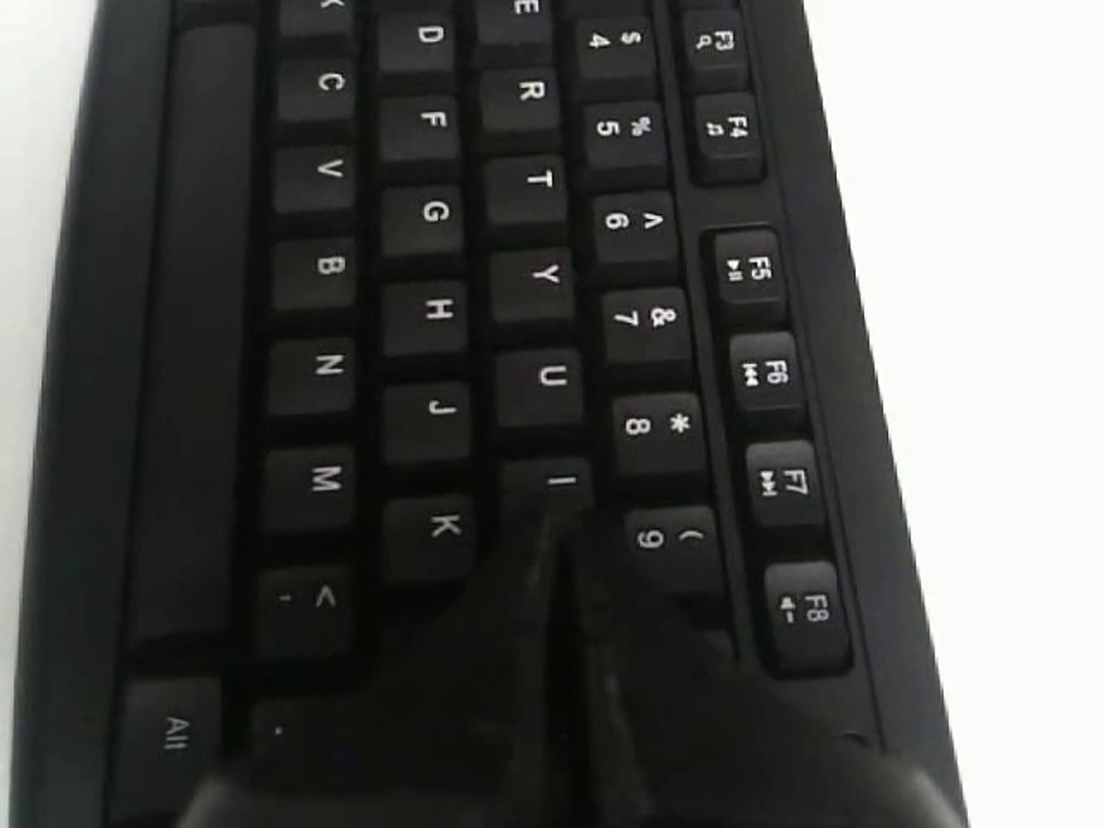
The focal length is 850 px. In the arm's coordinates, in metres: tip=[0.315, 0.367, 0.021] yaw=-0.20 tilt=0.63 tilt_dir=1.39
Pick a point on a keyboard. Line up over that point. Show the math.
Keyboard: pixel (432, 311)
Where the gripper would land: (560, 617)
Offset right in the picture ≈ -0.022 m
Offset up in the picture ≈ 0.051 m
Picture right, in the arm's axes = (cos(yaw), sin(yaw)) = (cos(-0.20), sin(-0.20)) = (0.980, -0.199)
Picture up, in the arm's axes = (-sin(yaw), cos(yaw)) = (0.199, 0.980)
Move = offset right × picture right + offset up × picture up = -0.022 × (0.980, -0.199) + 0.051 × (0.199, 0.980) = (-0.011, 0.054) m
Goal = tip + move = (0.315, 0.367) + (-0.011, 0.054) = (0.304, 0.421) m
Length of the move = √((-0.011)² + 0.054²) = 0.055 m
Lined up before the move (within 0.02 m)? 0.055 ≥ 0.02, so no
